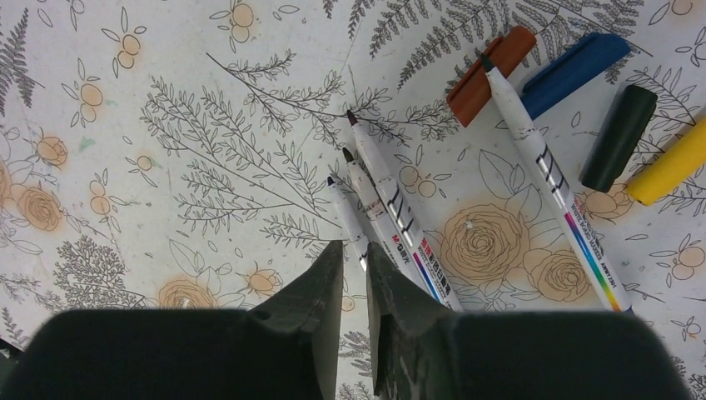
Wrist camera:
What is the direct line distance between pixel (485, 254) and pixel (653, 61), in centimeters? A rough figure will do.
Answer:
10 centimeters
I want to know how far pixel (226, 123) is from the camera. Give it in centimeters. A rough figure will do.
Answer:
18 centimeters
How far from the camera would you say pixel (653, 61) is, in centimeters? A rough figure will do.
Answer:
14 centimeters
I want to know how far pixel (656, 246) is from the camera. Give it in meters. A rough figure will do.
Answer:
0.16 meters
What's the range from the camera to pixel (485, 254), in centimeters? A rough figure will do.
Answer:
17 centimeters
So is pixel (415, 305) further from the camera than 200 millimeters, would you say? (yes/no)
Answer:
no
